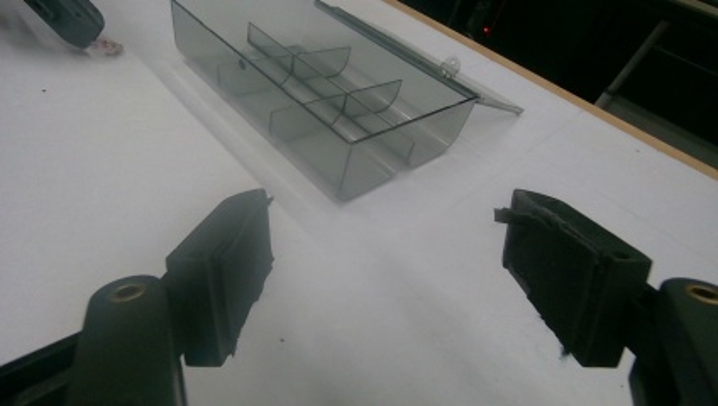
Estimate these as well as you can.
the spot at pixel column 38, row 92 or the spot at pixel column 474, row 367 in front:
spot at pixel column 474, row 367
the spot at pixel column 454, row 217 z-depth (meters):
0.220
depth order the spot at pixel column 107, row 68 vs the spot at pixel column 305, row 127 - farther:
spot at pixel column 107, row 68
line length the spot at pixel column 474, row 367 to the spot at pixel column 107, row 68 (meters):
0.286
